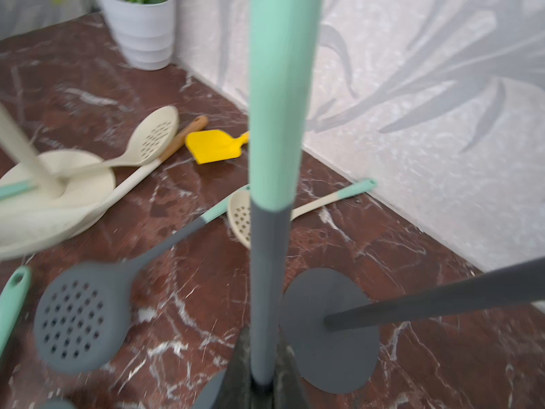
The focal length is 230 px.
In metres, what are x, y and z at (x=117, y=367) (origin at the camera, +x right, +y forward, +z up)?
(-0.166, 0.233, -0.162)

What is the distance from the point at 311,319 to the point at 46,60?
2.058 ft

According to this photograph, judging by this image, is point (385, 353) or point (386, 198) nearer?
point (385, 353)

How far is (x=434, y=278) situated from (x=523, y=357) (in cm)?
15.2

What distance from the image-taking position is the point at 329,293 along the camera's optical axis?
32.9 centimetres

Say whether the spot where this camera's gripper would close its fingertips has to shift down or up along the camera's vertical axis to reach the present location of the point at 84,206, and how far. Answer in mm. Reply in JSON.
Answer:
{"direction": "up", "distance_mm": 49}

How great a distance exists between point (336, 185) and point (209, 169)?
23.5cm

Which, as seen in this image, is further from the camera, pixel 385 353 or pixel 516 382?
pixel 516 382

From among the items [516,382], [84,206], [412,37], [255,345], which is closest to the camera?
[255,345]

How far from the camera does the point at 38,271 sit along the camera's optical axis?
25.4cm

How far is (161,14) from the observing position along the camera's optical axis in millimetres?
393

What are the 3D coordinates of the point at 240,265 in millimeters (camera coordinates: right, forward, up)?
(-46, 320, -80)

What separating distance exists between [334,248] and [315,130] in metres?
0.225

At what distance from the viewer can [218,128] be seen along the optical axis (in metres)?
0.434

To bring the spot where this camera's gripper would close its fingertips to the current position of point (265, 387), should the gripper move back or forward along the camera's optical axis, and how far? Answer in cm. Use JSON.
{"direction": "back", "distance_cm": 2.6}

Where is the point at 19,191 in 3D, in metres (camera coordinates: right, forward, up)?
(-0.327, 0.277, 0.016)

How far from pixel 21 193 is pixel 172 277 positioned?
0.224m

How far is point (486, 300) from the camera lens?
14.5 centimetres

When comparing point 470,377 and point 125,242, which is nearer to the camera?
point 125,242

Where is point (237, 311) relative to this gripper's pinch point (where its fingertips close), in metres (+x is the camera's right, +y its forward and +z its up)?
(-0.040, 0.196, -0.076)

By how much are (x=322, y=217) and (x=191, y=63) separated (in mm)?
428

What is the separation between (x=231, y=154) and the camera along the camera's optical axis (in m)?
0.393

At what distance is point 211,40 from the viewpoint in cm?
46.0

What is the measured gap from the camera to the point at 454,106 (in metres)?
0.337

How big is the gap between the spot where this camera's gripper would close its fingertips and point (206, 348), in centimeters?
21.1

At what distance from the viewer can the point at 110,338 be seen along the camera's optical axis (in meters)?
0.212

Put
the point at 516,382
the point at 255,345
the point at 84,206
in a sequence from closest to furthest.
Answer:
the point at 255,345
the point at 84,206
the point at 516,382
